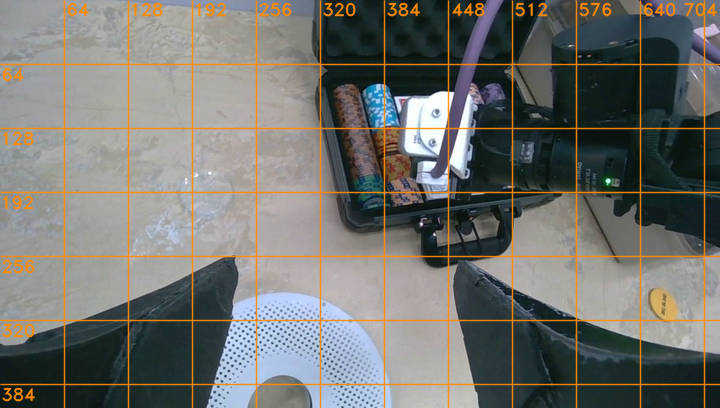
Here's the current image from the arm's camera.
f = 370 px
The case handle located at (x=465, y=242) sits forty-seven centimetres from the camera.
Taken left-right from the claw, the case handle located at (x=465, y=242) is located fourteen centimetres right.
